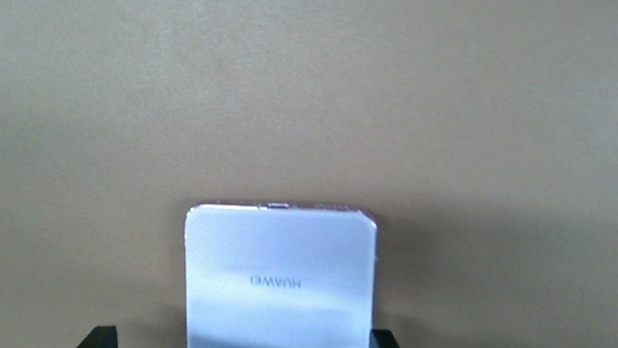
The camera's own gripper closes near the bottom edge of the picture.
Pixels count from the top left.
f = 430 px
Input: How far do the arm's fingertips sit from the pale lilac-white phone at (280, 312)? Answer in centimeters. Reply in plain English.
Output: Straight-line range from the fingertips to the pale lilac-white phone at (280, 312): 1.7 cm.
